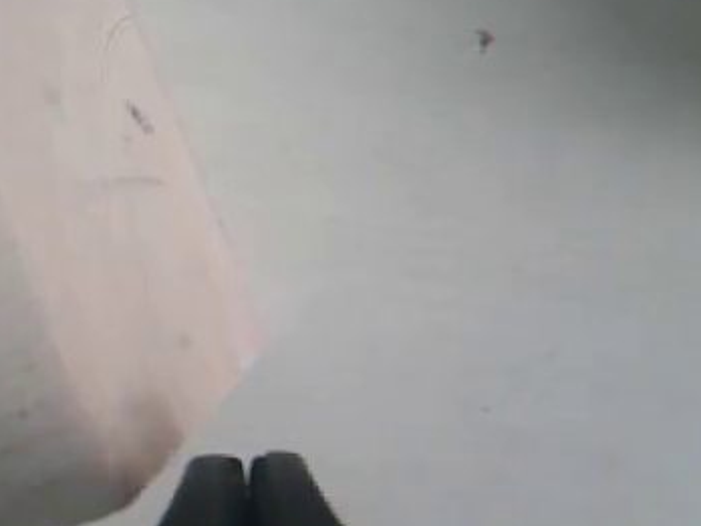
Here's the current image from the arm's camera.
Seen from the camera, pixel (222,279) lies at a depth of 18.2cm.
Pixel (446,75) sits 17.7cm from the camera.
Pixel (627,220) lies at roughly 17.8cm from the camera.
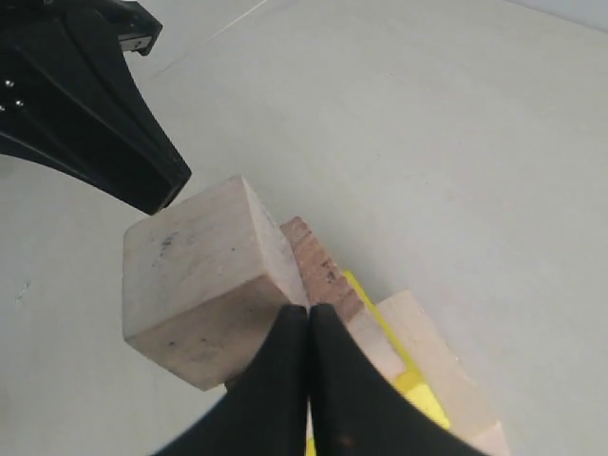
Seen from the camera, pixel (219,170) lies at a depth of 54.0cm.
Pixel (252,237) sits 12.0cm from the camera.
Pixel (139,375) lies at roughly 40.3cm from the camera.
